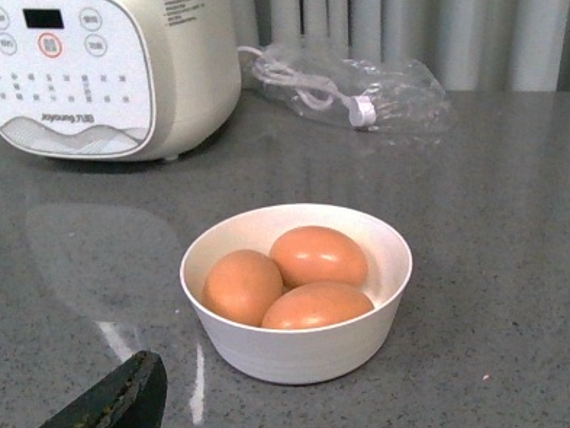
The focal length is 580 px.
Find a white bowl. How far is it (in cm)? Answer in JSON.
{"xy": [293, 357], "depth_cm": 26.4}
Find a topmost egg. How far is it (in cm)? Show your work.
Pixel: (309, 253)
Opposite edges: (270, 256), (364, 256)
Apparent size = 364 - 270 = 94 px
True size ≈ 5.3 cm
Distance = focal length · true size / apparent size = 580 · 5.3 / 94 = 32.7 cm
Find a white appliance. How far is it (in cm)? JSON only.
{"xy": [97, 26], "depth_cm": 42.9}
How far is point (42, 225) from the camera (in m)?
0.430
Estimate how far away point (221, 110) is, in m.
0.542
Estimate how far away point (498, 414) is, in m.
0.270
